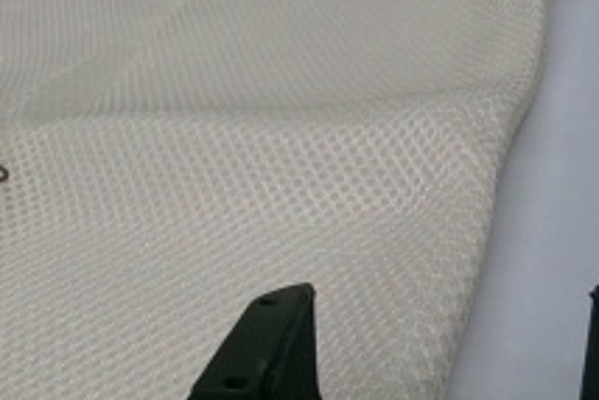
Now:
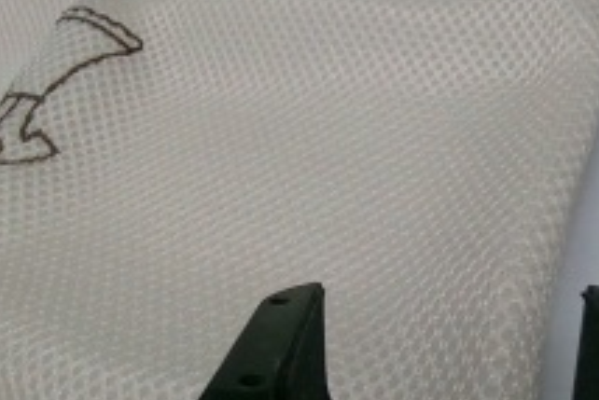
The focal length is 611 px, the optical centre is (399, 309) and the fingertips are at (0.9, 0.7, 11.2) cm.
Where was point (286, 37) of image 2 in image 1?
[160, 166]
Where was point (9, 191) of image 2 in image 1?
out of view
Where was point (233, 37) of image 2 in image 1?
[105, 166]
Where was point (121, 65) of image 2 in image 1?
out of view
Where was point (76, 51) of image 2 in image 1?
out of view
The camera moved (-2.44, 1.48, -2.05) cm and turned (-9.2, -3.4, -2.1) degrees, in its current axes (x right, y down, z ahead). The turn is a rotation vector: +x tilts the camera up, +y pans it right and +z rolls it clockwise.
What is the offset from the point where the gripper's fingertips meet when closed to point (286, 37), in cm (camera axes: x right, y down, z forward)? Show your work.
Same point in image 1: (160, 166)
Lens distortion: small
With the camera's turn undone = (160, 166) rotated by (9.2, 3.4, 2.1) degrees = (197, 53)
Parallax in x = 197 - 286 = -89 px
Pixels from centre = 197 - 399 = -202 px
Depth = (focal length * move right - pixels from centre * move ahead) / parallax = (611 * (-2.44) - (-202) * (-2.05)) / (-89) = (-1490.84 - 414.1) / (-89) = -1904.94 / (-89) = 21.4 cm
Right of the camera = (x - centre x) * depth / focal length = (286 - 399) * 21.4 / 611 = -4.0 cm
Down from the camera = (y - centre y) * depth / focal length = (37 - 309) * 21.4 / 611 = -9.5 cm
From the fingertips = (right, down, depth) - fingertips = (-4.0, -9.5, 21.4) - (0.9, 0.7, 11.2) = (-4.9, -10.2, 10.2) cm
Is that point where the fingertips would close? no
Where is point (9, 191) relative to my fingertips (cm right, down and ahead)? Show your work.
Same point in image 1: out of view, so can't triangulate
Depth by eye ~ 19.4 cm
Right of the camera = (x - centre x) * depth / focal length = (9 - 399) * 19.4 / 611 = -12.4 cm
Down from the camera = (y - centre y) * depth / focal length = (191 - 309) * 19.4 / 611 = -3.7 cm
From the fingertips = (right, down, depth) - fingertips = (-12.4, -3.7, 19.4) - (0.9, 0.7, 11.2) = (-13.3, -4.4, 8.2) cm
Is that point where the fingertips would close? no
